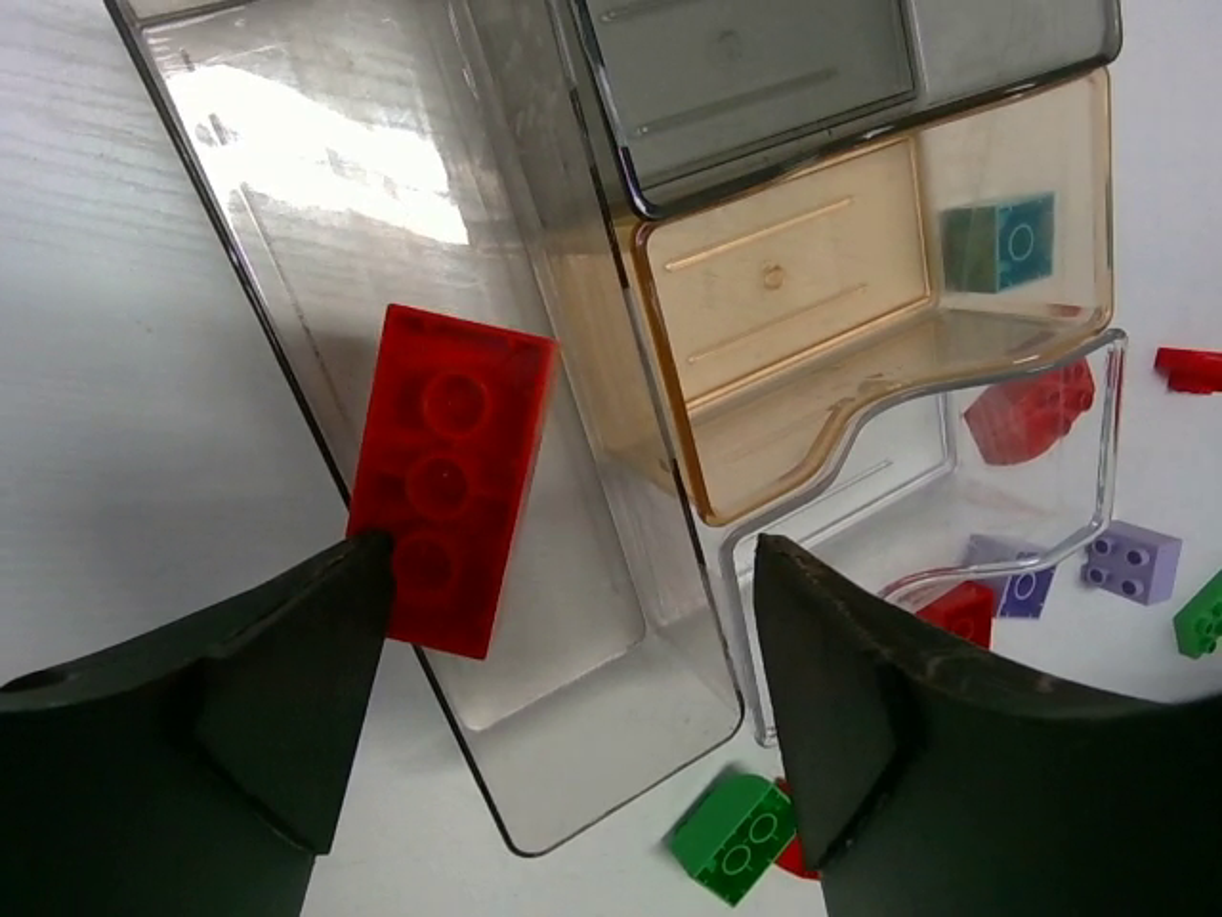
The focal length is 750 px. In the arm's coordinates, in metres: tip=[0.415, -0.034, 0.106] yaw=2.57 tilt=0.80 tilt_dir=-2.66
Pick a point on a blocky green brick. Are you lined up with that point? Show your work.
Blocky green brick: pixel (739, 826)
Spot straight below the gripper: (449, 464)
Gap right in the image ≈ 0.102 m
Gap up in the image ≈ -0.151 m
Image right, in the arm's axes = (cos(yaw), sin(yaw)) = (cos(2.57), sin(2.57)) = (-0.841, 0.541)
Image up, in the arm's axes = (-sin(yaw), cos(yaw)) = (-0.541, -0.841)
Move = gap right · image right + gap up · image up = 0.102 · (-0.841, 0.541) + (-0.151) · (-0.541, -0.841) = (-0.004, 0.182) m
New position = tip + move = (0.415, -0.034) + (-0.004, 0.182) = (0.411, 0.148) m
Distance to move = √((-0.004)² + 0.182²) = 0.182 m
Lined up (within 0.02 m)? 0.182 ≥ 0.02, so no
